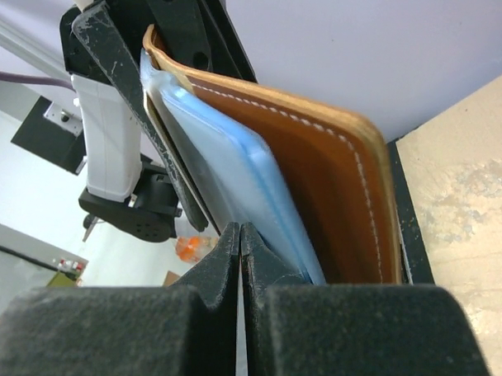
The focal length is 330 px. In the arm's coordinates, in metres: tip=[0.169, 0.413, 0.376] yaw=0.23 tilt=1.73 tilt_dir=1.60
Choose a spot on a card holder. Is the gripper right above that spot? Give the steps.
Card holder: at (356, 235)
Where the gripper would land: right of the picture
Offset right in the picture: about 0.048 m (measured parallel to the ground, though from here the point appears left of the landing spot)
Offset up in the picture: about -0.040 m
Picture right, in the arm's axes = (cos(yaw), sin(yaw)) = (cos(0.23), sin(0.23)) = (0.974, 0.228)
Picture up, in the arm's axes = (-sin(yaw), cos(yaw)) = (-0.228, 0.974)
Move = offset right * picture right + offset up * picture up = 0.048 * (0.974, 0.228) + (-0.040) * (-0.228, 0.974) = (0.056, -0.028) m
Goal = tip + move = (0.169, 0.413) + (0.056, -0.028) = (0.225, 0.385) m
Distance to move = sqrt(0.056^2 + (-0.028)^2) = 0.063 m
Lined up (within 0.02 m)? 0.063 >= 0.02, so no
